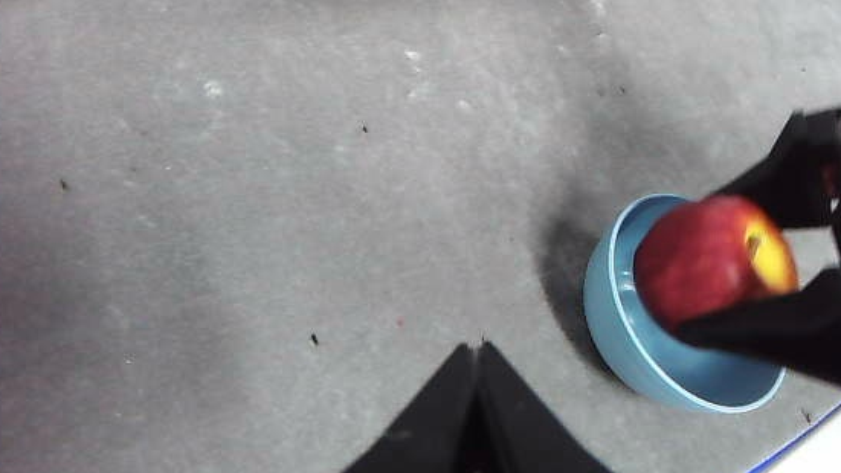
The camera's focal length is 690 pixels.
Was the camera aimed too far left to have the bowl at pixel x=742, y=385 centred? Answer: yes
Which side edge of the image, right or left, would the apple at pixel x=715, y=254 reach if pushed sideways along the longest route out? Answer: left
